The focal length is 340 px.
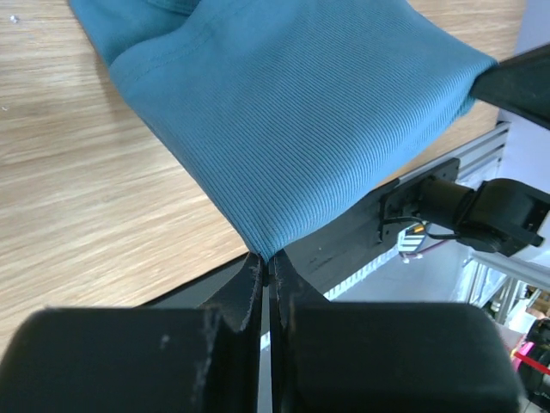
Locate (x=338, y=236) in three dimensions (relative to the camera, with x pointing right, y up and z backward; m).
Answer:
(0.073, -0.033, -0.397)

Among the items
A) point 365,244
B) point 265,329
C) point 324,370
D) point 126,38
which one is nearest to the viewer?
point 324,370

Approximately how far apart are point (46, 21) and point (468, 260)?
32.51 inches

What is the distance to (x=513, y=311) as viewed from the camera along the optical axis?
1151 mm

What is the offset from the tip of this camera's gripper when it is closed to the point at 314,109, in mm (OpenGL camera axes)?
(20, 62, -1)

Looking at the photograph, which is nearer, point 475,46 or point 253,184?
point 253,184

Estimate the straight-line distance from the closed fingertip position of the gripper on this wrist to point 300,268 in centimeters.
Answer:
22.7

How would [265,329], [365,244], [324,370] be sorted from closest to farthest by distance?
1. [324,370]
2. [265,329]
3. [365,244]

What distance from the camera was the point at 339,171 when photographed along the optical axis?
140mm

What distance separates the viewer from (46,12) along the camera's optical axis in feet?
0.555

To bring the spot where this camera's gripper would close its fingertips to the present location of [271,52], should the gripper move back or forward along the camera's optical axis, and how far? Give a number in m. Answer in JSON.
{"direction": "forward", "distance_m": 0.020}

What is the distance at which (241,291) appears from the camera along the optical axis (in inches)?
3.53

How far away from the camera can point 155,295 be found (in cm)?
26.7

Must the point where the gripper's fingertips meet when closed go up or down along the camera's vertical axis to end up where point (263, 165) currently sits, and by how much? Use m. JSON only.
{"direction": "up", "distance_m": 0.036}

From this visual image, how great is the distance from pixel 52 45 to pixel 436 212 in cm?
44.3

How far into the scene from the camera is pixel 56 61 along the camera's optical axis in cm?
17.8

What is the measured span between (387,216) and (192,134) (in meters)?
0.349

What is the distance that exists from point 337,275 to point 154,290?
0.235 meters

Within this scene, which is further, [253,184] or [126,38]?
[126,38]

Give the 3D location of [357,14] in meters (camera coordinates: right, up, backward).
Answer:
(0.043, 0.102, -0.177)

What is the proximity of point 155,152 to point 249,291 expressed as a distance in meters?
0.169

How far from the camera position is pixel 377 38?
0.559 ft

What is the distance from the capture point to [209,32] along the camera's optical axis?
18.2cm

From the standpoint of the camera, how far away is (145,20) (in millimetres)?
189

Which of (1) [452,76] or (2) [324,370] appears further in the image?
(1) [452,76]

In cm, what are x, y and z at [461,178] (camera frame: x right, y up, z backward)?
(31.6, 5.1, -57.2)

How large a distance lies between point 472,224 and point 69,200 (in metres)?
0.418
